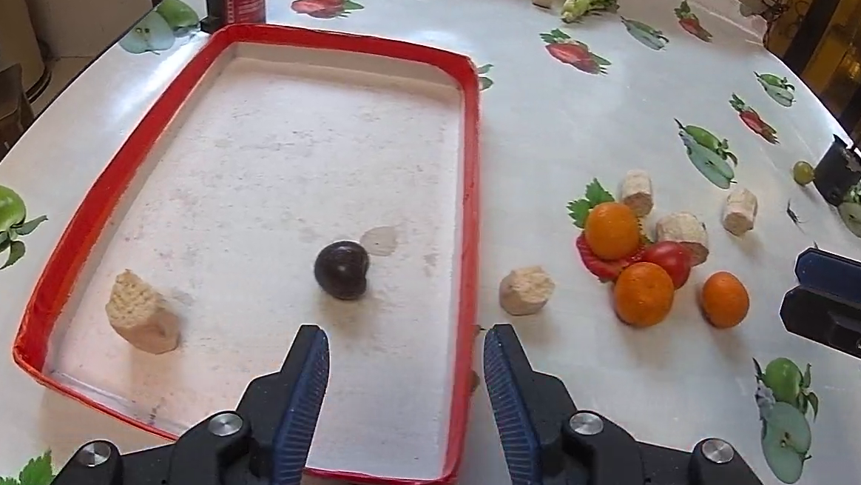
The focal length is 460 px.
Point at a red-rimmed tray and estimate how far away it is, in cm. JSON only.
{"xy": [285, 142], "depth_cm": 28.8}
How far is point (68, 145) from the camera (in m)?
0.254
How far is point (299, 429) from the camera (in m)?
0.085
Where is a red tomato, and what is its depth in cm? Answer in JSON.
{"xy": [672, 256], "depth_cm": 23.9}
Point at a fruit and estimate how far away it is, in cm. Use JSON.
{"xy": [643, 293], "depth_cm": 21.8}
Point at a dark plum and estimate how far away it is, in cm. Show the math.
Location: (339, 269)
Opposite edges: (337, 297), (344, 241)
Apparent span = sqrt((344 - 337)^2 + (297 - 241)^2) = 56 px
Real span ≈ 2.7 cm
Depth = focal length * real span / apparent span = 460 * 2.7 / 56 = 22.2 cm
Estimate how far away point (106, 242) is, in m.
0.219
